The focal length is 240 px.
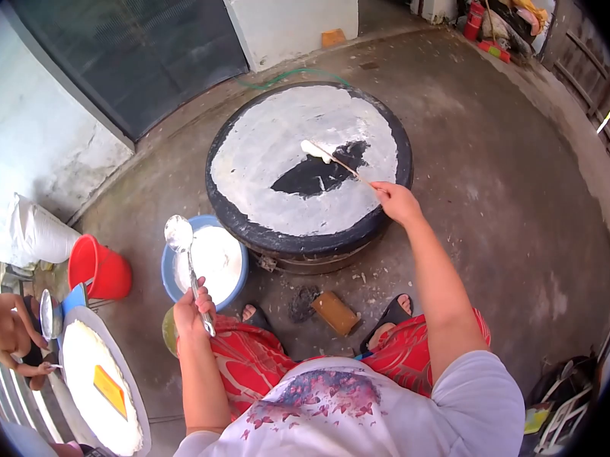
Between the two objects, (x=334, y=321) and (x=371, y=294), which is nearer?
(x=334, y=321)

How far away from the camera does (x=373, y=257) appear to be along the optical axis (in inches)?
31.34

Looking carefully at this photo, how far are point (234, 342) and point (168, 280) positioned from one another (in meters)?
0.47

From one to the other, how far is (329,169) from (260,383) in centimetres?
51.6

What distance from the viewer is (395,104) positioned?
1015mm

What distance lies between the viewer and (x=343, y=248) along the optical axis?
0.54 m

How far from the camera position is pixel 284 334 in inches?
29.47

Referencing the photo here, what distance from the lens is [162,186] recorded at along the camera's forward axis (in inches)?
39.77

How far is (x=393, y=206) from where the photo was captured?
430 mm

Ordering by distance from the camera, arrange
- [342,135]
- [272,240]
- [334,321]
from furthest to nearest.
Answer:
1. [334,321]
2. [342,135]
3. [272,240]

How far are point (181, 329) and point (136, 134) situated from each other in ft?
4.14

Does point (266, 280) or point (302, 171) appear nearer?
point (302, 171)

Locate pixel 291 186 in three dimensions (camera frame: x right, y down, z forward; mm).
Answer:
(-34, -104, 576)

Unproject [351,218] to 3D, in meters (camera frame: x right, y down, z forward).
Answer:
(0.106, -0.023, 0.535)

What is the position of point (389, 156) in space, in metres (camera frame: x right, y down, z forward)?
(0.229, -0.189, 0.579)

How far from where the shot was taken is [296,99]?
67.8 cm

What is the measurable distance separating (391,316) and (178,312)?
622 millimetres

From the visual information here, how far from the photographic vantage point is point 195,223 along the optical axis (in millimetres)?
806

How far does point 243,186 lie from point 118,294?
81.8cm

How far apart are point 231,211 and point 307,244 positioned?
21.6cm

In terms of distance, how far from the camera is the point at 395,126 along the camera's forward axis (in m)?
0.61

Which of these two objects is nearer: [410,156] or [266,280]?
[410,156]

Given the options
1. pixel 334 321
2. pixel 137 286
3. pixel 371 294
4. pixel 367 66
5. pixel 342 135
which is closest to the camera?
pixel 342 135
